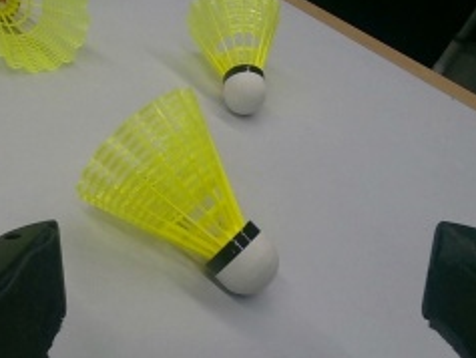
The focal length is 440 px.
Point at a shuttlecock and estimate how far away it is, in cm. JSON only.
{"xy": [233, 9], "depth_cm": 26.9}
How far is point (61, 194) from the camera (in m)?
0.20
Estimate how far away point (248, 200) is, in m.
0.22
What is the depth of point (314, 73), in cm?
34.4
